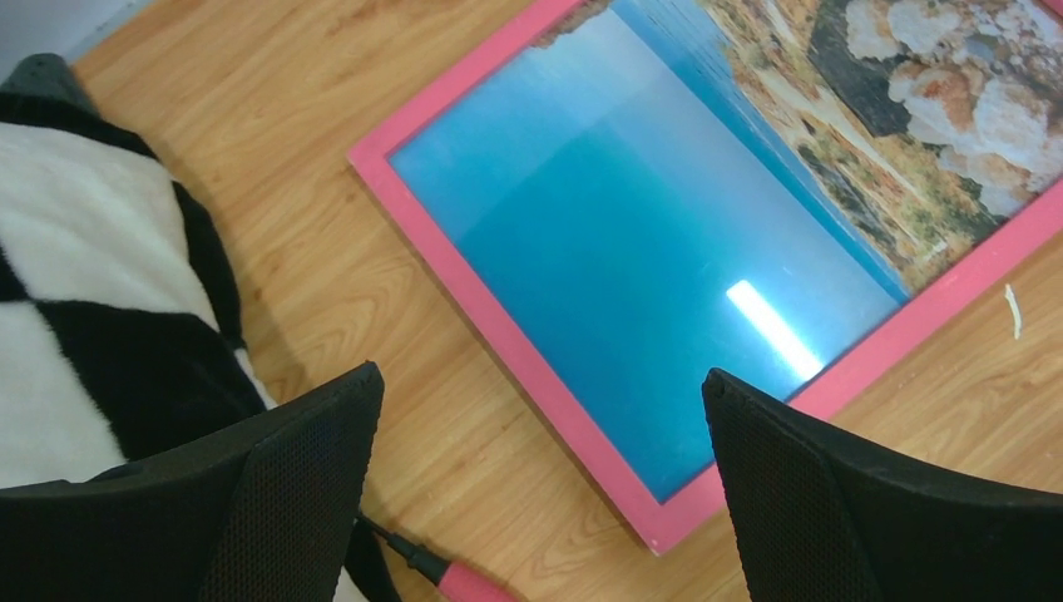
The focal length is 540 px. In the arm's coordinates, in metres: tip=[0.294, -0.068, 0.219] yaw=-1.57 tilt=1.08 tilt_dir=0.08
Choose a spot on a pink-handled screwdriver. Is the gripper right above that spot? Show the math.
Pink-handled screwdriver: at (466, 577)
Spot straight below the gripper: (586, 398)
Offset right in the image ≈ -0.071 m
Offset up in the image ≈ -0.108 m
Image right, in the arm's axes = (cos(yaw), sin(yaw)) = (cos(-1.57), sin(-1.57)) = (0.001, -1.000)
Image up, in the arm's axes = (-sin(yaw), cos(yaw)) = (1.000, 0.001)
Move = offset right × image right + offset up × image up = -0.071 × (0.001, -1.000) + (-0.108) × (1.000, 0.001) = (-0.108, 0.071) m
New position = tip + move = (0.294, -0.068) + (-0.108, 0.071) = (0.186, 0.003) m
Length of the move = √((-0.108)² + 0.071²) = 0.129 m
Lined up (within 0.02 m)? 0.129 ≥ 0.02, so no
